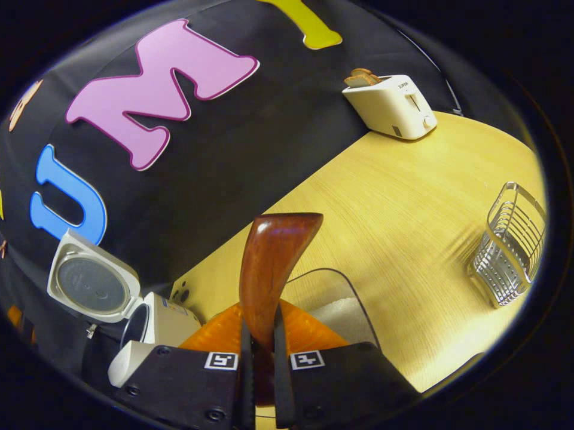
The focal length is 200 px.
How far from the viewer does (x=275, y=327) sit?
0.099m

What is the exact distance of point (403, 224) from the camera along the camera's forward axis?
275 mm

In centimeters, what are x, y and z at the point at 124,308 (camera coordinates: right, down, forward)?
(-38.2, 26.3, 28.5)

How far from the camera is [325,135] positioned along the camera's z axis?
505mm

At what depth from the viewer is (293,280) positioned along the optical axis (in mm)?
328

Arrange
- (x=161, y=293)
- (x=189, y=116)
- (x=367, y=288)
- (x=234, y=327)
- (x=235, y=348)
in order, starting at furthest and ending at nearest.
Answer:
(x=161, y=293)
(x=189, y=116)
(x=367, y=288)
(x=234, y=327)
(x=235, y=348)

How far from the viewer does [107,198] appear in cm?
32.7

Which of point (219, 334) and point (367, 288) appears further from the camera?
point (367, 288)

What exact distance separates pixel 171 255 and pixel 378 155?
0.665 m

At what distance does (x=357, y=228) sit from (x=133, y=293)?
1.696ft

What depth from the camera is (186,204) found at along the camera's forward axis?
44.5 centimetres

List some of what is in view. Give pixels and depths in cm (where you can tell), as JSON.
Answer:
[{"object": "clear container", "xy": [335, 304]}, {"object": "wire chopstick holder", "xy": [512, 245]}, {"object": "toaster", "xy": [391, 104], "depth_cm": 29.9}, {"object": "wooden spoon", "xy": [269, 269], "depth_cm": 8.8}, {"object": "rice cooker", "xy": [135, 316], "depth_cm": 27.0}]

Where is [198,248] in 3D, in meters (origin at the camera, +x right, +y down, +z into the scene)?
(-0.266, 0.117, 0.526)

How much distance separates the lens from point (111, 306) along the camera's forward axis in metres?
0.260

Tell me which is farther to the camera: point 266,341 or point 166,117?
point 166,117

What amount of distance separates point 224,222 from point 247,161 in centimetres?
20.4

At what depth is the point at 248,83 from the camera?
33.4cm

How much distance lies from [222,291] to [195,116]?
482 mm
